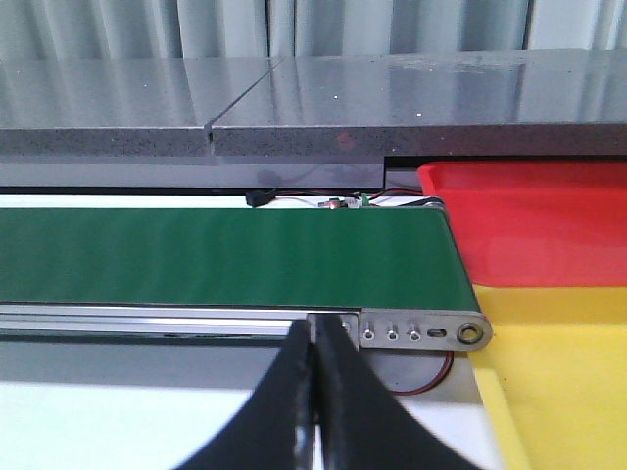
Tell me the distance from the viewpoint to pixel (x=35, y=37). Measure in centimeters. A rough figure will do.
113
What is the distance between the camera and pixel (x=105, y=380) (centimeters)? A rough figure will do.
36
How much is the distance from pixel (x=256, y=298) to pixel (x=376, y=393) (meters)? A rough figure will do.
0.25
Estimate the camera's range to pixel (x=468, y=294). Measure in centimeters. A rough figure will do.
32
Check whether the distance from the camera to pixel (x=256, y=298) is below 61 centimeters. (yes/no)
yes
